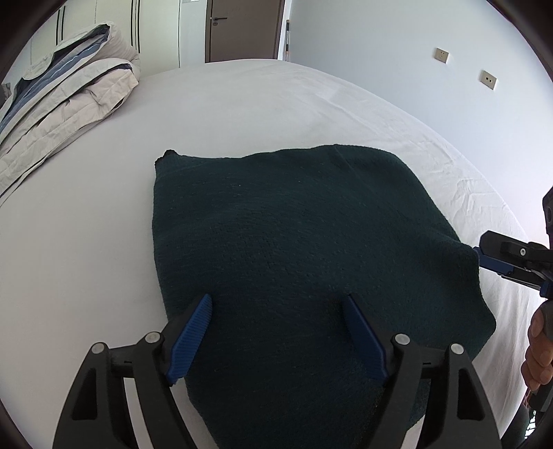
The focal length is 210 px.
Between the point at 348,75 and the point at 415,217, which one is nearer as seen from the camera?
the point at 415,217

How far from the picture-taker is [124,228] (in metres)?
0.165

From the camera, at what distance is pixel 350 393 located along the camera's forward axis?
0.085m

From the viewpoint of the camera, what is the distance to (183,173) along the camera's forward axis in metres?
0.179

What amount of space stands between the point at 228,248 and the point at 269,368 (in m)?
0.073

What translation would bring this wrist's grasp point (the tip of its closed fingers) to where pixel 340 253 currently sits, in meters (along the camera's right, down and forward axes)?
(0.041, -0.026, 0.002)

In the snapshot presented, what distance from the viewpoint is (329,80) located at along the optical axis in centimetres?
56.0

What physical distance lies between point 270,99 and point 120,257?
40.7cm

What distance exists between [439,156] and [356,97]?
0.286m

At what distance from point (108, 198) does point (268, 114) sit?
284mm

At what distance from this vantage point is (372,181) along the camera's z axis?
182mm

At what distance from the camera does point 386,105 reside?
45.5 cm

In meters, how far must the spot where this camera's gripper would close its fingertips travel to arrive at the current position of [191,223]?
0.075

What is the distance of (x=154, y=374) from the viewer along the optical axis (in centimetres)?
5.0

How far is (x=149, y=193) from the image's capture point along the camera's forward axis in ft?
0.639

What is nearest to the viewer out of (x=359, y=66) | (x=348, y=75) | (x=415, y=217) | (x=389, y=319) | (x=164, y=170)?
(x=389, y=319)

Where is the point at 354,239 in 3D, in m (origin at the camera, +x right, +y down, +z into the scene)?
(0.054, 0.000, 0.140)

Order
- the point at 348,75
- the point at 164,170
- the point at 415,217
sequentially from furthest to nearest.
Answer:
the point at 348,75 > the point at 164,170 > the point at 415,217

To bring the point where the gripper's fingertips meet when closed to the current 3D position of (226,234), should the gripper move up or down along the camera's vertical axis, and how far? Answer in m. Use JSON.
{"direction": "up", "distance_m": 0.038}

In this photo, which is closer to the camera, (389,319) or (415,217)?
(389,319)

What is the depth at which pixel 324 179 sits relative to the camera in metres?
0.175

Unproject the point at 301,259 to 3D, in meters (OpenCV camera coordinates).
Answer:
(0.015, 0.012, 0.125)

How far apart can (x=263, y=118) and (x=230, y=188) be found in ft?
0.725

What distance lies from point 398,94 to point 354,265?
61.08 inches

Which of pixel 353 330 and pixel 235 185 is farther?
pixel 235 185

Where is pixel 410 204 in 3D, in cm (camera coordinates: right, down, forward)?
(12.7, -3.3, 17.1)

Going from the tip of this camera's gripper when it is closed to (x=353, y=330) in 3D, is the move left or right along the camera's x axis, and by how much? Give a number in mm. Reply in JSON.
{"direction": "right", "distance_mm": 37}
